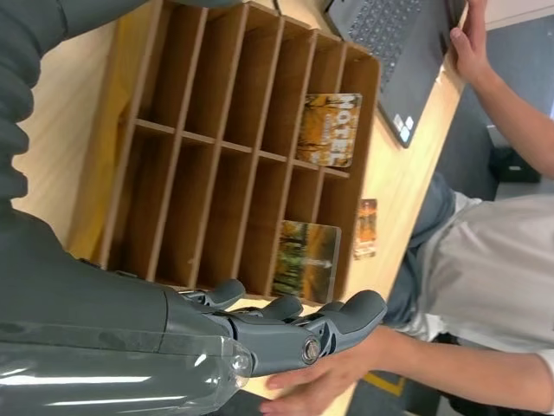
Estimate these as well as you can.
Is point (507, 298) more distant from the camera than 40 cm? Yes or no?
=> yes
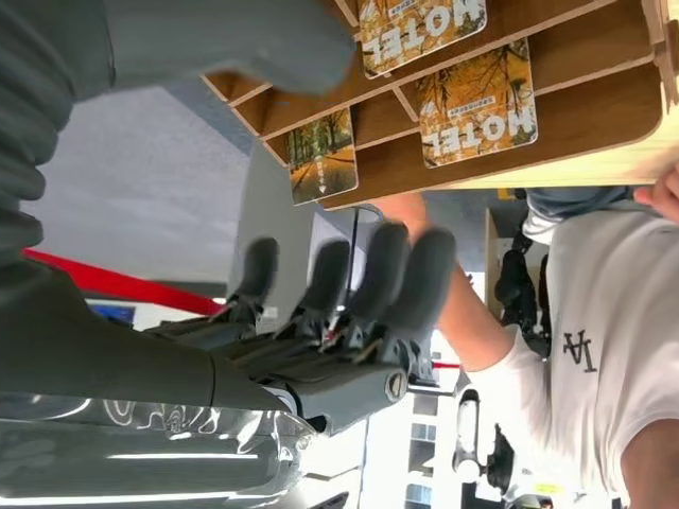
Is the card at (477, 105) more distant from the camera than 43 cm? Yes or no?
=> no
